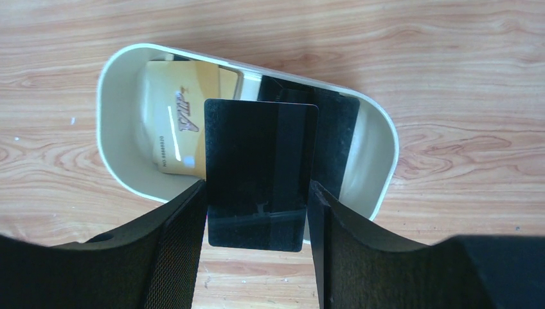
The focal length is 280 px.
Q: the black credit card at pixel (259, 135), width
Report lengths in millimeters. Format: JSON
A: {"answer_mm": 53}
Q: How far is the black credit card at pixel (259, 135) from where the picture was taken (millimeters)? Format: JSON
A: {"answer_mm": 134}
